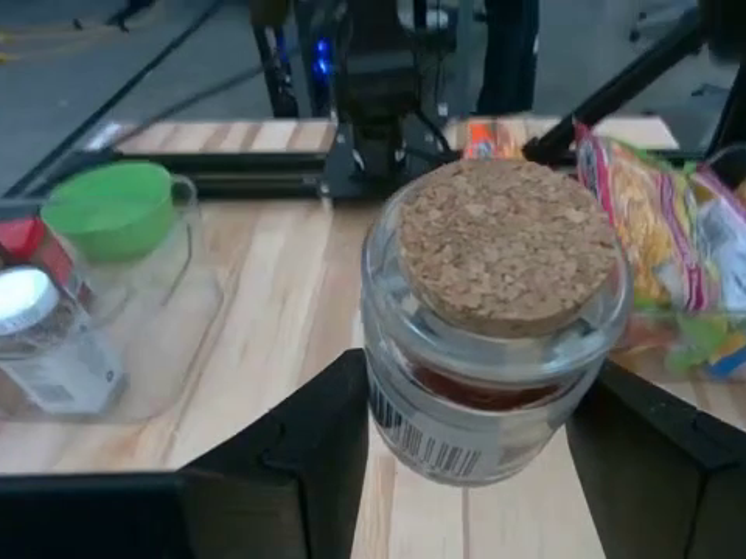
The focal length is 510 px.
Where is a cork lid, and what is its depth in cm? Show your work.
Pixel: (507, 238)
Edge pixels: (398, 249), (617, 249)
Size in pixels = 617 - 398 = 219 px
True size ≈ 2.8 cm
Distance from the camera = focal length · true size / size in pixels = 510 · 2.8 / 219 = 6.5 cm
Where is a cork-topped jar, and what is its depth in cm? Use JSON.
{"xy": [496, 281], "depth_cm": 6.1}
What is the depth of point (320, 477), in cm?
6.6
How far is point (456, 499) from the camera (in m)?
0.316
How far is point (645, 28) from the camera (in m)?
3.131
